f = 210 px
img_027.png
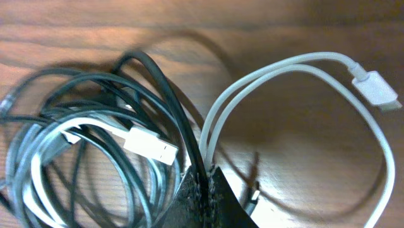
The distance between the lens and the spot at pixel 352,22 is 0.102 meters.
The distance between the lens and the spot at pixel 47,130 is 0.130 meters.
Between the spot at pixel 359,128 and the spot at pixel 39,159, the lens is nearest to the spot at pixel 359,128.
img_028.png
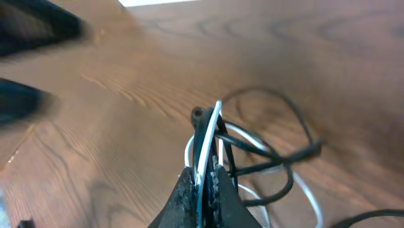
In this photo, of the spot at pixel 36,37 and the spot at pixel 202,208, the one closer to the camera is the spot at pixel 202,208.
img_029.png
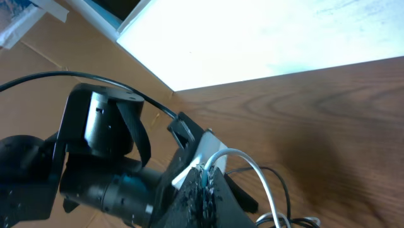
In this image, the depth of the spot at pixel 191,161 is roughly 0.160 meters.
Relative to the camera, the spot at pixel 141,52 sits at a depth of 0.863 meters.
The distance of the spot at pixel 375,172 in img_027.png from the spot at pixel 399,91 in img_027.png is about 0.042 meters.
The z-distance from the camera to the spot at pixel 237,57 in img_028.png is 0.415 meters.
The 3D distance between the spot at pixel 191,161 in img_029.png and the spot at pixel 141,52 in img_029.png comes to 0.797 meters.
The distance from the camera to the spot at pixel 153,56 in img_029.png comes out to 0.843 meters.
